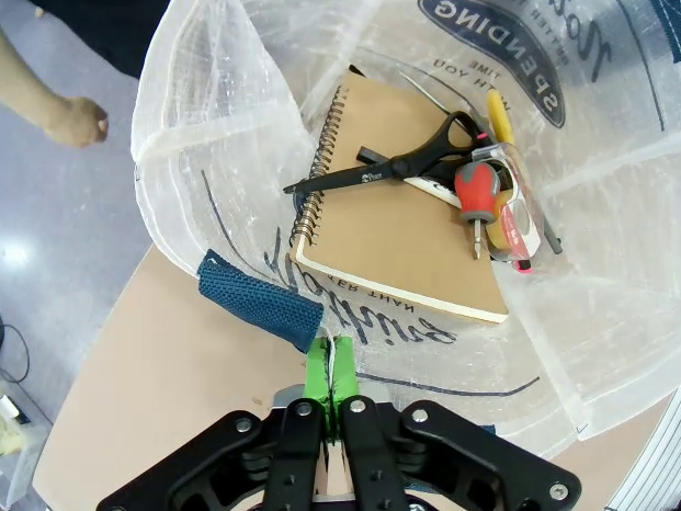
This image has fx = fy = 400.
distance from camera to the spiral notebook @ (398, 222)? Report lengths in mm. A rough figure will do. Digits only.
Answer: 265
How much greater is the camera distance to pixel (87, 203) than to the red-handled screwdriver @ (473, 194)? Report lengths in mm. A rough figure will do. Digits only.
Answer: 1013
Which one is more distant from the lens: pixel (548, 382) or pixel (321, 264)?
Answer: pixel (321, 264)
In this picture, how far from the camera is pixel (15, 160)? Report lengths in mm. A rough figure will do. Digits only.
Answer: 1307
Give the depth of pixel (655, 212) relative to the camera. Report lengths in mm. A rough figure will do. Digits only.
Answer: 182
